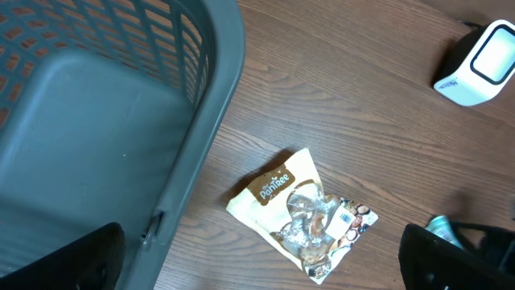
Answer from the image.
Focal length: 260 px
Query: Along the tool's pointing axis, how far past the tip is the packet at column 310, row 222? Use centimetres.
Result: 24.9 centimetres.
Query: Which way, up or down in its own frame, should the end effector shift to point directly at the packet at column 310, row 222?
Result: Down.
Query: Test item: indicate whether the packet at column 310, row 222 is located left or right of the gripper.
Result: Right.
